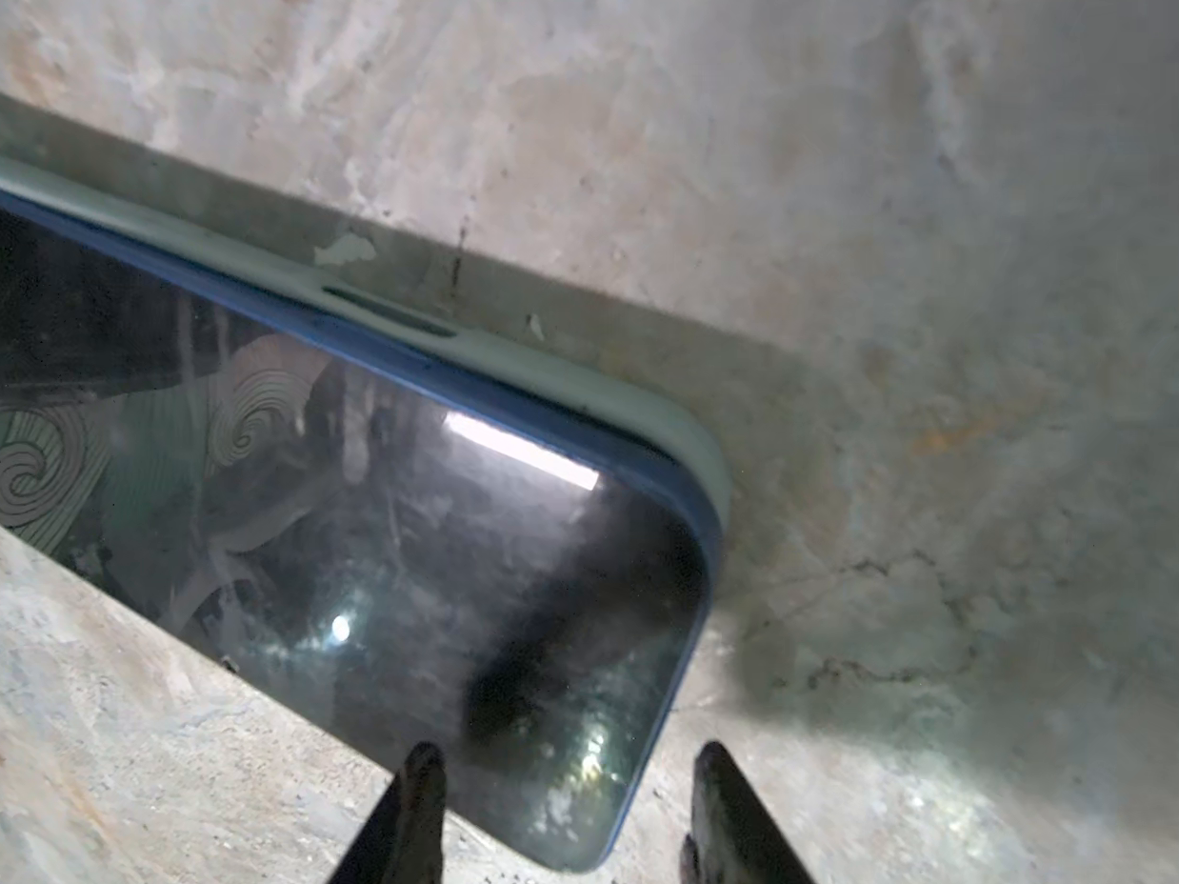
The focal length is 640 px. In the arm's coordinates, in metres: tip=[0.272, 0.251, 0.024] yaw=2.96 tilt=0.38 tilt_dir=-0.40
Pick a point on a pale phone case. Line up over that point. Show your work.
Pale phone case: at (257, 266)
Where the gripper would land: (559, 773)
Offset right in the image ≈ -0.051 m
Offset up in the image ≈ 0.065 m
Image right, in the arm's axes = (cos(yaw), sin(yaw)) = (cos(2.96), sin(2.96)) = (-0.984, 0.181)
Image up, in the arm's axes = (-sin(yaw), cos(yaw)) = (-0.181, -0.984)
Move = offset right × image right + offset up × image up = -0.051 × (-0.984, 0.181) + 0.065 × (-0.181, -0.984) = (0.038, -0.073) m
New position = tip + move = (0.272, 0.251) + (0.038, -0.073) = (0.310, 0.178) m
Length of the move = √(0.038² + (-0.073)²) = 0.082 m
Already lined up (within 0.02 m)? 0.082 ≥ 0.02, so no
